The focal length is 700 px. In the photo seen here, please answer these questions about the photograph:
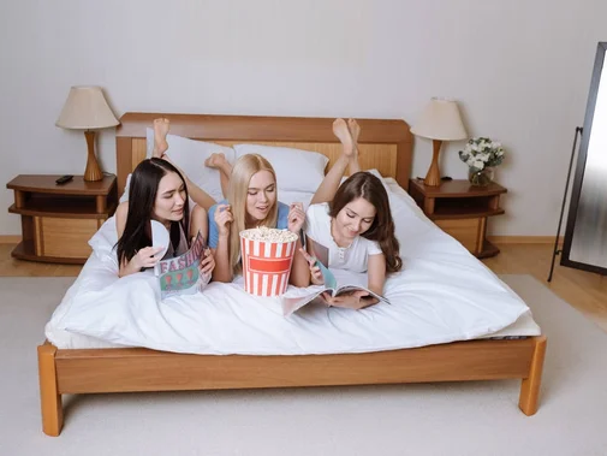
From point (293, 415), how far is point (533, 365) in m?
0.83

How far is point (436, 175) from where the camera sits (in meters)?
4.04

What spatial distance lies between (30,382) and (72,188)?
1.37 meters

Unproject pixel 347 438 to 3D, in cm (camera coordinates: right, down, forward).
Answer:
(14, 67, 224)

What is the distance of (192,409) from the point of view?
236 centimetres

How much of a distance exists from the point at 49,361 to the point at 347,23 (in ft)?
8.51

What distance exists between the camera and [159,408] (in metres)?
2.36

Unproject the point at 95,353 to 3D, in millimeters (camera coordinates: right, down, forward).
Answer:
(-636, 383, 2158)

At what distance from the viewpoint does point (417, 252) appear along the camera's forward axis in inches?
111

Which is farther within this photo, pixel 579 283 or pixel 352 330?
pixel 579 283

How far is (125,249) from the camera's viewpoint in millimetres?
2376

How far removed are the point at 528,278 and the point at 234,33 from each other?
2.10m

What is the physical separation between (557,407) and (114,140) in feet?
8.86

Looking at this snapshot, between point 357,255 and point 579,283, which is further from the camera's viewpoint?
point 579,283

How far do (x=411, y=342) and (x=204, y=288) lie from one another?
71cm

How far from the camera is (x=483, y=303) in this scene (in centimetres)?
233

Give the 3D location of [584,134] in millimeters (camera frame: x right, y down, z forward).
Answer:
(1441, -481, 3555)

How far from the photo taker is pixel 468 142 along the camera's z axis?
163 inches

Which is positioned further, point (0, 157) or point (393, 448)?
point (0, 157)

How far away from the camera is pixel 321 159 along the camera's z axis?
3835 millimetres

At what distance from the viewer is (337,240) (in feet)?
8.09
